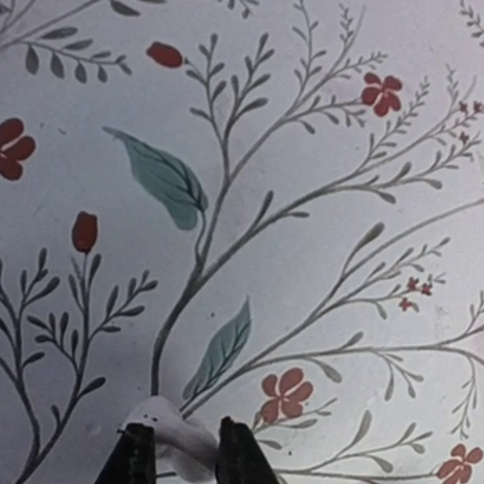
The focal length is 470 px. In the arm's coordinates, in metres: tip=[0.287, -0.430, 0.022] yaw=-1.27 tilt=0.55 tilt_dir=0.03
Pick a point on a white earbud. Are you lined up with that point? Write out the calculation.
White earbud: pixel (161, 415)
Where the gripper would land: (178, 417)
Offset right in the picture: about -0.004 m
Offset up in the picture: about 0.000 m
Picture right, in the arm's axes = (cos(yaw), sin(yaw)) = (cos(-1.27), sin(-1.27)) = (0.296, -0.955)
Picture up, in the arm's axes = (-sin(yaw), cos(yaw)) = (0.955, 0.296)
Move = offset right * picture right + offset up * picture up = -0.004 * (0.296, -0.955) + 0.000 * (0.955, 0.296) = (-0.001, 0.004) m
Goal = tip + move = (0.287, -0.430) + (-0.001, 0.004) = (0.286, -0.426) m
Distance to move = sqrt((-0.001)^2 + 0.004^2) = 0.004 m
Lined up (within 0.02 m)? 0.004 < 0.02, so yes
